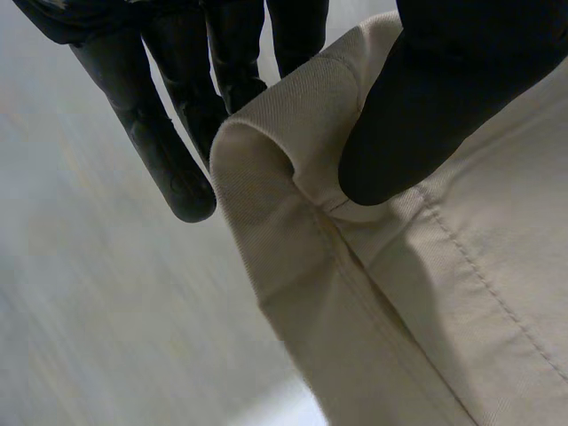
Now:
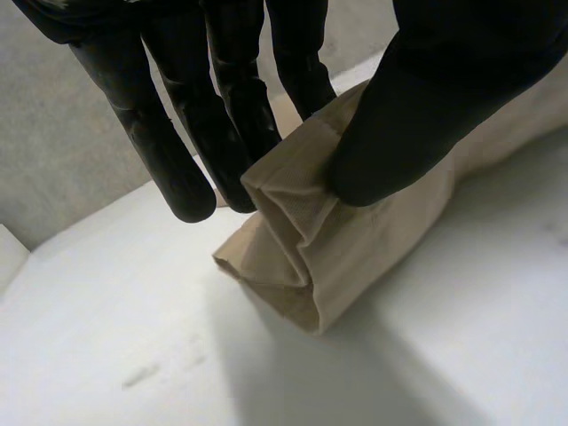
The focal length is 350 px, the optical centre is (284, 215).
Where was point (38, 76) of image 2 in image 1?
[122, 308]
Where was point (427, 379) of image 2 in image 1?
out of view
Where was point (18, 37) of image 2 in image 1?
[111, 267]
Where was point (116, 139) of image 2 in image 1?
[200, 377]
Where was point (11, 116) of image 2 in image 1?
[81, 358]
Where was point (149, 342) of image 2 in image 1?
out of view
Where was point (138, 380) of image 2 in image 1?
out of view
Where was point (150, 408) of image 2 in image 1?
out of view
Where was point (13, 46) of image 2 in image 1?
[104, 277]
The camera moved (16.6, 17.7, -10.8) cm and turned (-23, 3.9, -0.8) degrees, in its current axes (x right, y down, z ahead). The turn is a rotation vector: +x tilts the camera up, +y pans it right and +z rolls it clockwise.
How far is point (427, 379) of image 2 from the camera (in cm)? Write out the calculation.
Same point in image 1: out of view, so can't triangulate
Estimated depth ≈ 16.1 cm
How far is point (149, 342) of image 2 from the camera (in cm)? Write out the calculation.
Same point in image 1: out of view, so can't triangulate
Estimated depth ≈ 27.1 cm
